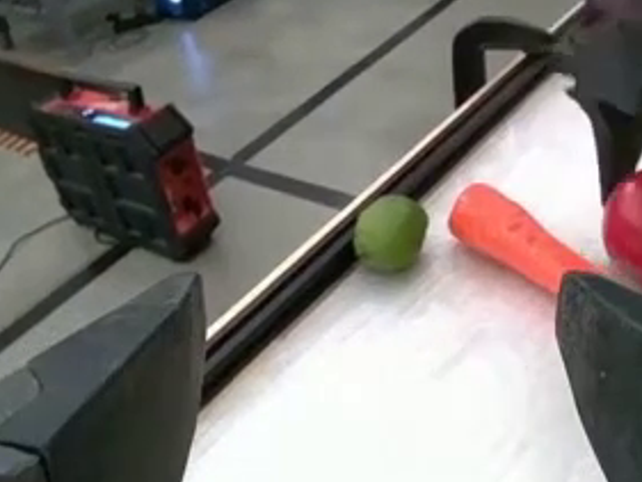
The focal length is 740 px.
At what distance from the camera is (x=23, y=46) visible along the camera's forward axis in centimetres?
346.2

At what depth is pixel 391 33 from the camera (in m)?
2.842

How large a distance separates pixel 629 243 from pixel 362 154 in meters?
1.765

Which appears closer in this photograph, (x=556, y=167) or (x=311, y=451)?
(x=311, y=451)

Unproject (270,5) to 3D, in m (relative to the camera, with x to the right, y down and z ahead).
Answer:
(-0.231, -1.082, 3.324)

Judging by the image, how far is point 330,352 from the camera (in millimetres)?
448

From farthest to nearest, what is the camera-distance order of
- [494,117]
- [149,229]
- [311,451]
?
[149,229] → [494,117] → [311,451]

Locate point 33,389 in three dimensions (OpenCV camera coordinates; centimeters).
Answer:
(-2.7, 1.4, 7.1)

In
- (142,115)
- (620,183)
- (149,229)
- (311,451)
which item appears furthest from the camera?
(149,229)

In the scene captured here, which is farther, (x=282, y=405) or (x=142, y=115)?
(x=142, y=115)

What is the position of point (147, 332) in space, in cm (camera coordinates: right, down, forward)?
(-1.9, 1.0, 8.3)

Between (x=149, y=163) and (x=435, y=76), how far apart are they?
116.7 centimetres

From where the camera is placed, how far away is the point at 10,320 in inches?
73.31

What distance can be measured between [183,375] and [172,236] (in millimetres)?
1804

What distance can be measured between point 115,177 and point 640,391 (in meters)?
1.868

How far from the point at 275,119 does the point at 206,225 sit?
65.8 centimetres

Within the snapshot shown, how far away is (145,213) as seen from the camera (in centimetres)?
187.9

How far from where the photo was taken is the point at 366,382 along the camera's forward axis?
1.392 ft

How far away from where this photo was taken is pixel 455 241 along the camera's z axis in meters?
0.509

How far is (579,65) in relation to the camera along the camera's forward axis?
1.396 feet

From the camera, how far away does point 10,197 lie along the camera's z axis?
7.751 feet

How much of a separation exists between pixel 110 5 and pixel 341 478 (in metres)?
3.435

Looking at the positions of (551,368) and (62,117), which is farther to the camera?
(62,117)
